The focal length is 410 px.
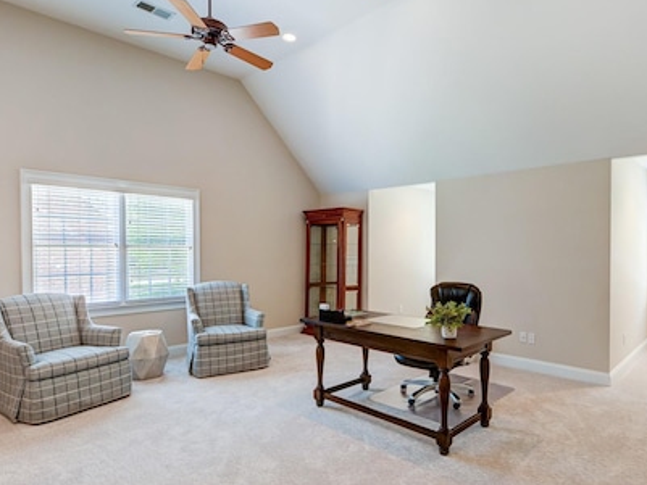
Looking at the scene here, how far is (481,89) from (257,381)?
373 centimetres

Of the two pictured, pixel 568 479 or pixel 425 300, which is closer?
pixel 568 479

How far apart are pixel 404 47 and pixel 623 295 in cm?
355

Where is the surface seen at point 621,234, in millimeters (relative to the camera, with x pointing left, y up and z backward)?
(-3266, 84, -4212)

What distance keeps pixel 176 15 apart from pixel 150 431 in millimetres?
3878

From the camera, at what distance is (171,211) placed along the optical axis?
215 inches

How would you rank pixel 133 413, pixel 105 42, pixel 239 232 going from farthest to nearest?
pixel 239 232 → pixel 105 42 → pixel 133 413

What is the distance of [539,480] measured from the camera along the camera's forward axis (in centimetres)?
231

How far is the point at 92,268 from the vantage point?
16.0 feet

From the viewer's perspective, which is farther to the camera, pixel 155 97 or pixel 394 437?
pixel 155 97

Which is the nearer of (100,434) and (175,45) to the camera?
(100,434)

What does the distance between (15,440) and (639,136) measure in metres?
5.68

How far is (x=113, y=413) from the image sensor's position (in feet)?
11.8

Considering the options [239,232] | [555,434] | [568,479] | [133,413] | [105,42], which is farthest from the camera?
[239,232]

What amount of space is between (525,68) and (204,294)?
414 cm

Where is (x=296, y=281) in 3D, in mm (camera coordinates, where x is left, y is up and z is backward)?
(395, -633, -6690)

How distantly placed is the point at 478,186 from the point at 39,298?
4.76 metres

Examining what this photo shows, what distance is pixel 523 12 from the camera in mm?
3259

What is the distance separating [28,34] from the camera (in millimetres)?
4487

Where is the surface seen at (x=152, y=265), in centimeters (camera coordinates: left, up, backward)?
(206, -29, -531)

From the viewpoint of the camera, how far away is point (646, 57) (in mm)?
3062

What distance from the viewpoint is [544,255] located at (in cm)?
435

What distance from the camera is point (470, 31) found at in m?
3.62
